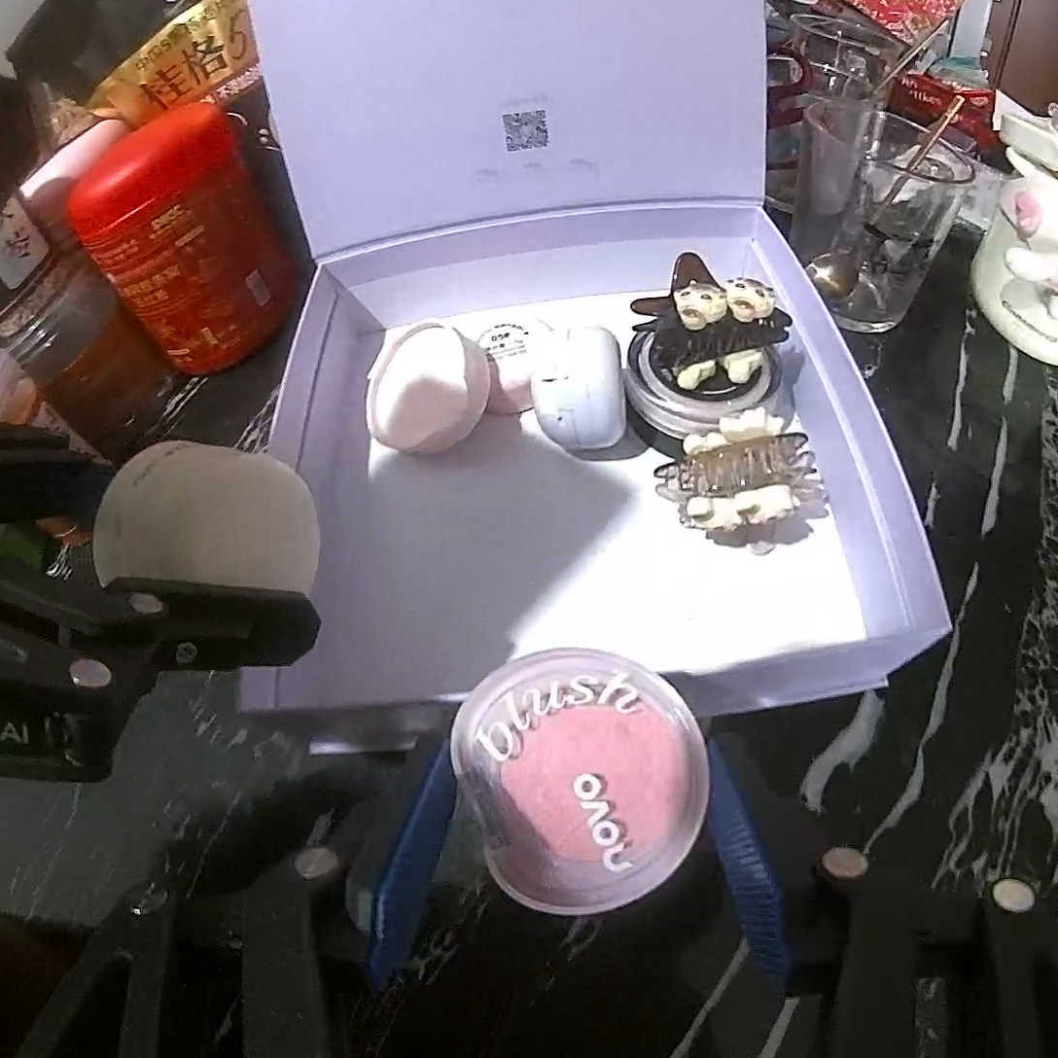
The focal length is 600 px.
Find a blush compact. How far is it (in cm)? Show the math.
Position in the image: (580, 758)
Edge pixels: (475, 815), (702, 737)
Size in the image = √((702 − 475)² + (815 − 737)²) = 240 px
True size ≈ 4.6 cm
Distance from the camera = focal length × true size ÷ size in the image = 600 × 4.6 ÷ 240 = 11.5 cm
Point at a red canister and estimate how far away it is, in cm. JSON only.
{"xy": [169, 213], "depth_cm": 18.8}
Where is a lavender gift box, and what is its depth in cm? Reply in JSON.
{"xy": [514, 129], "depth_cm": 19.5}
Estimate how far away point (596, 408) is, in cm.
20.6
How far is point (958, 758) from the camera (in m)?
0.185
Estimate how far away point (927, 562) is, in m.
0.157
